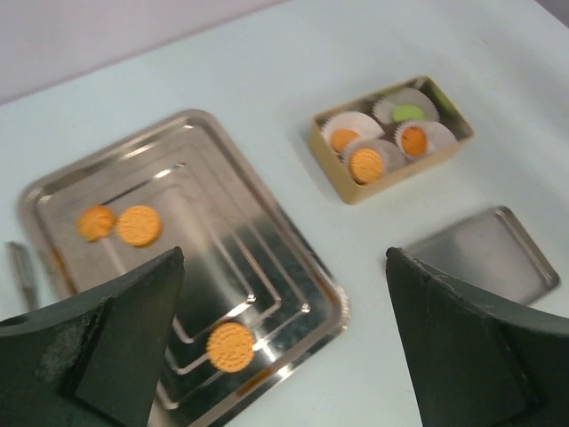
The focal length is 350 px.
Looking at the tray at (267, 241) and the lid at (484, 253), the one lying closer to the gripper's fingertips is the tray.
Shifting the lid at (484, 253) onto where the box at (409, 173) is means going, along the camera's axes, 0.09 meters left, 0.10 meters up and 0.01 meters forward.
